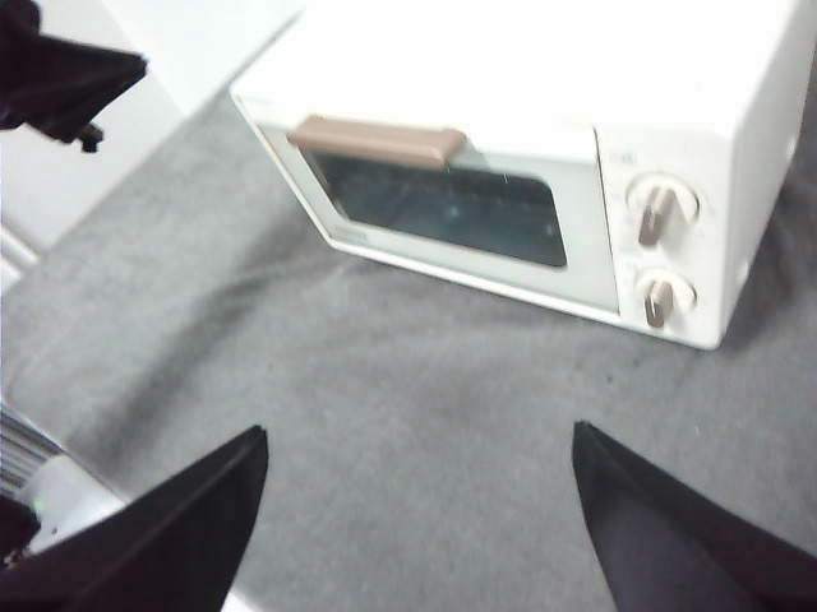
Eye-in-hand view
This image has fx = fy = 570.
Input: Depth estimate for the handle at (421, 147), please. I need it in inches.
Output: 13.6 in
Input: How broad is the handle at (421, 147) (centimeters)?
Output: 2.5 cm
